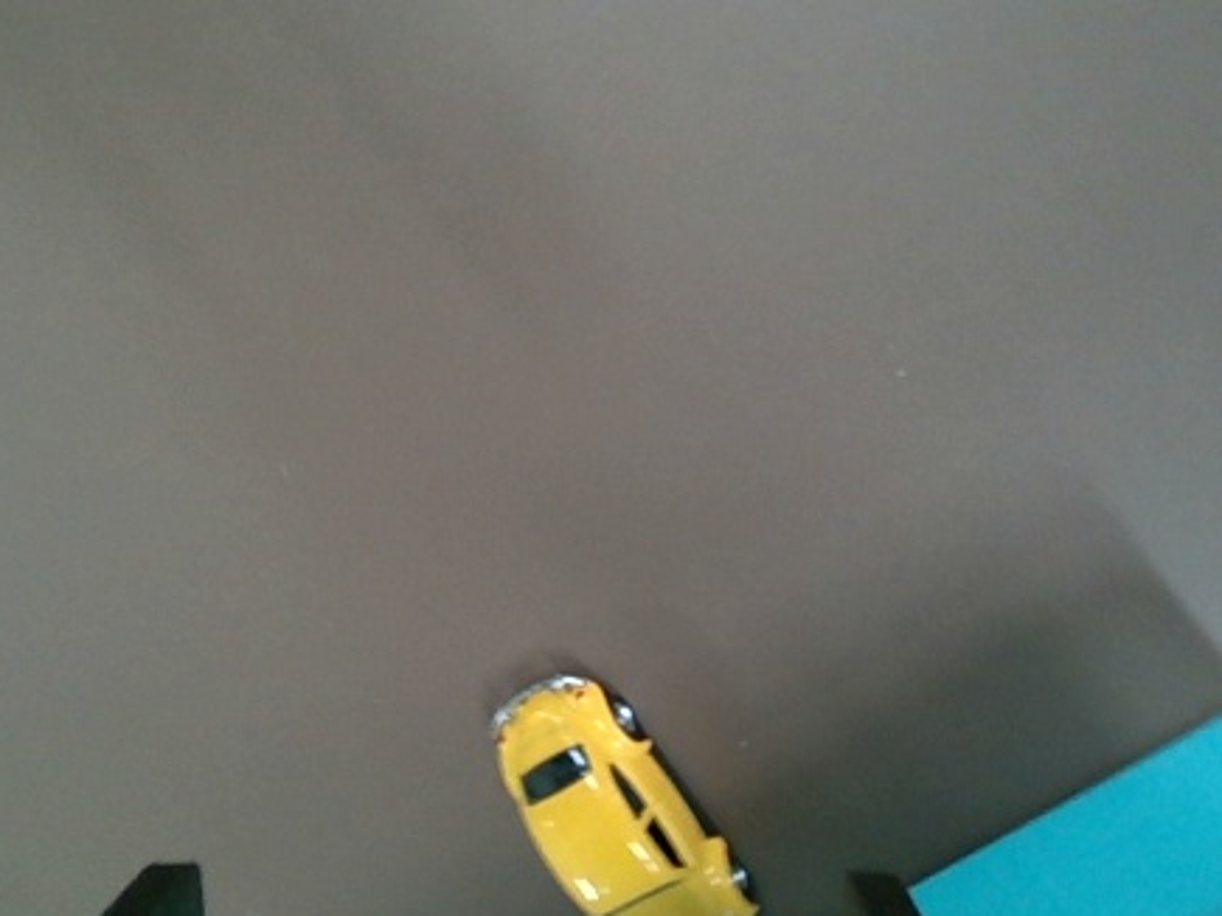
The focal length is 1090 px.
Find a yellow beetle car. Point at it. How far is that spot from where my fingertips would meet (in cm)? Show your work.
Where the fingertips would meet: pixel (533, 894), depth ≈ 16.4 cm
Yellow beetle car: pixel (627, 847), depth ≈ 34.6 cm
Forward = object depth − fingertip depth = 34.6 − 16.4 = 18.2 cm
Right of the fingertips ≈ 1.8 cm
Down from the fingertips ≈ 5.1 cm
Straight-line distance = √(forward² + right² + down²) = √(18.2² + 1.8² + 5.1²) = 19.0 cm
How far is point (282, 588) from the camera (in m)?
0.38
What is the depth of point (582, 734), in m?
0.35
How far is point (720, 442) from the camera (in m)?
0.34
